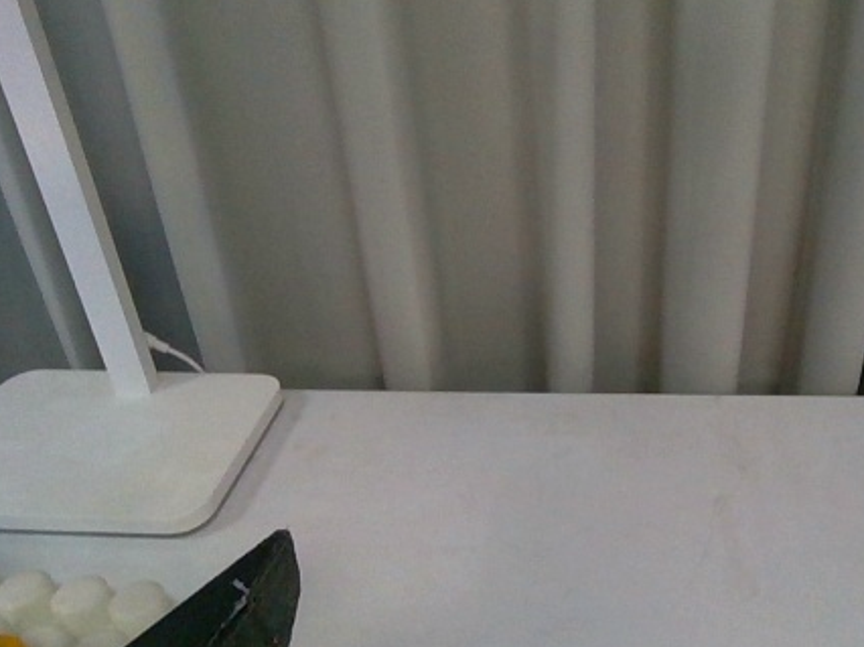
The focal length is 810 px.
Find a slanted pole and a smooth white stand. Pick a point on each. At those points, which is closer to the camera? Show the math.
Slanted pole: pixel (37, 118), depth: about 46.3 cm
Smooth white stand: pixel (92, 447), depth: about 51.9 cm
Comparison: 46.3 < 51.9
Closer to the camera: slanted pole
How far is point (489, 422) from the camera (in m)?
0.561
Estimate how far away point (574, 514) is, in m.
0.476
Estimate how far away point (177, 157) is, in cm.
56.4
